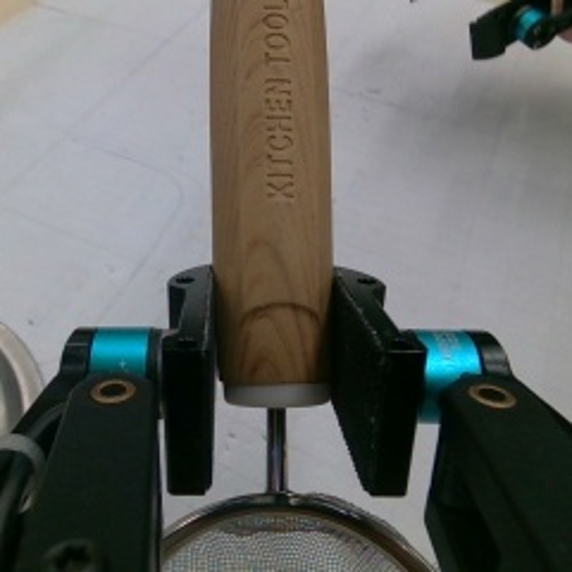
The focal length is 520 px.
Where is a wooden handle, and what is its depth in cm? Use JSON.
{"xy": [268, 36], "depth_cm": 9.2}
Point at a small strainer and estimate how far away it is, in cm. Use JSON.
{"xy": [280, 530], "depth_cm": 8.9}
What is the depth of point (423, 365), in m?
0.072
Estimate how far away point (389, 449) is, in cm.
7.6
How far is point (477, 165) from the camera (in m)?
0.328
